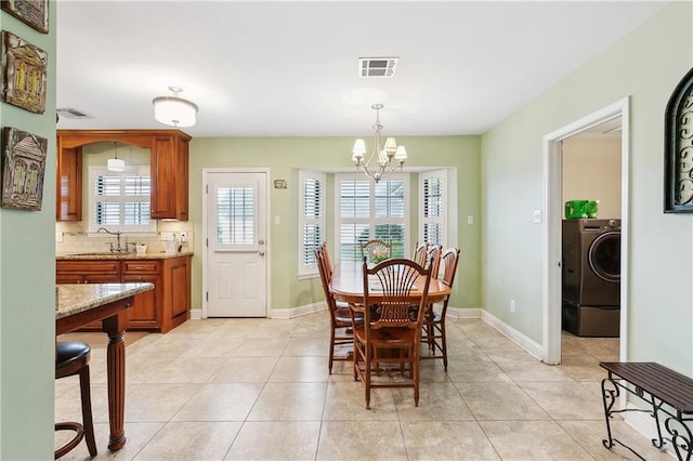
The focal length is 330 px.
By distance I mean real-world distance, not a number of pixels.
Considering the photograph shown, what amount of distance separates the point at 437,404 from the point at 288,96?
9.34 ft

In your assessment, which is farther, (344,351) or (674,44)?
(344,351)

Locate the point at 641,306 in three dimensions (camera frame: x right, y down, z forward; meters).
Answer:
(1.80, 0.47, 2.00)

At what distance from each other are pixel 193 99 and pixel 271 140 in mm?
1389

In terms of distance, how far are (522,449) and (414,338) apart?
821mm

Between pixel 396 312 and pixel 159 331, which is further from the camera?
pixel 159 331

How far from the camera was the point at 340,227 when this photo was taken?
16.9 feet

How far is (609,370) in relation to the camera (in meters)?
1.74

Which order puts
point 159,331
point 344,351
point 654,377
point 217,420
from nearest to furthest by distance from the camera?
point 654,377 → point 217,420 → point 344,351 → point 159,331

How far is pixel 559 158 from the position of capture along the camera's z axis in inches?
115

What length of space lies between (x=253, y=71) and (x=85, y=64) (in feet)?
4.11

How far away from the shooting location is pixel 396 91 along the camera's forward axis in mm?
2945

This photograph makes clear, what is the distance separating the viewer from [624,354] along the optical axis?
2115 millimetres

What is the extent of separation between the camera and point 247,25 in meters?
2.02

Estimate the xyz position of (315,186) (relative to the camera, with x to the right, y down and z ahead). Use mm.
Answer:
(-460, -654, 4875)

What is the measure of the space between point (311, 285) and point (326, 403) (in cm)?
256

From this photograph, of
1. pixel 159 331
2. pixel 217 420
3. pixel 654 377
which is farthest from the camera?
pixel 159 331

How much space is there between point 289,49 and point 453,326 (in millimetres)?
3480

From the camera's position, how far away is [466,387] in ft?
8.11

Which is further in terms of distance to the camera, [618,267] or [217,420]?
[618,267]

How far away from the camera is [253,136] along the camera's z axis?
4449mm

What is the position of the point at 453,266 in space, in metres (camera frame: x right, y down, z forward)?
(0.88, 0.30, 2.70)

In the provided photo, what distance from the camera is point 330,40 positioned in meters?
2.16
